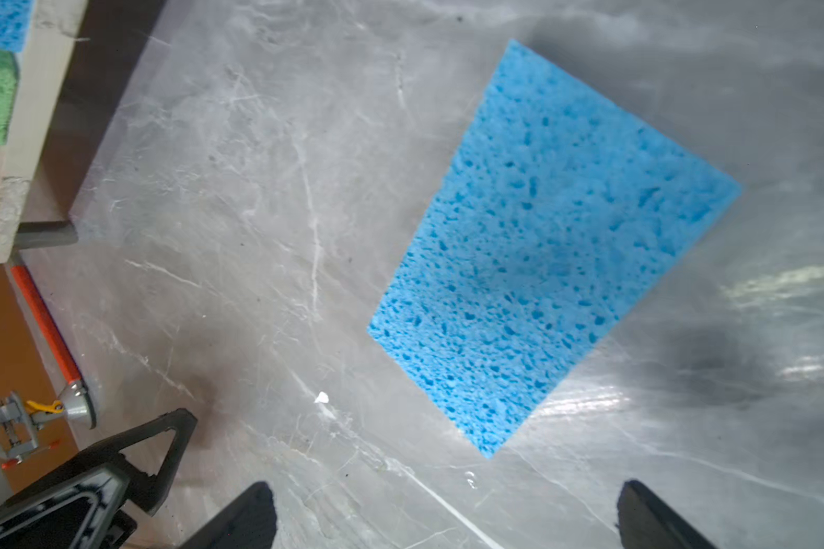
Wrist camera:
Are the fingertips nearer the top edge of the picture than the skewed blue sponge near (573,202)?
No.
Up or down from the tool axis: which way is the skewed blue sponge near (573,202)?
Up.
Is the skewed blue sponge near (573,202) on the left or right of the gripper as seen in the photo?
Right.
